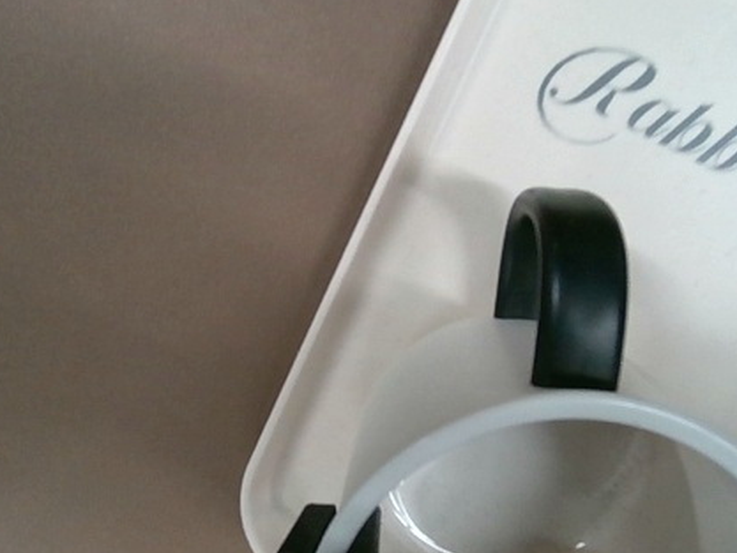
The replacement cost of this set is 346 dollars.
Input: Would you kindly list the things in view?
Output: There is a white mug with a black handle, an off-white tray with grey lettering, a brown surface, and black gripper tips at the mug's rim.
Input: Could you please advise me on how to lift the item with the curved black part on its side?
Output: Hold it firmly by its black handle and keep it upright as you lift it.
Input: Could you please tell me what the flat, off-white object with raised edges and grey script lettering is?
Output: A tray
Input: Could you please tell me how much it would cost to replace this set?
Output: Replacing this set would cost 346 dollars.
Input: Pixel [665, 174] vs pixel [45, 469], which is nearer the lens?
Output: Should be pixel [665, 174].
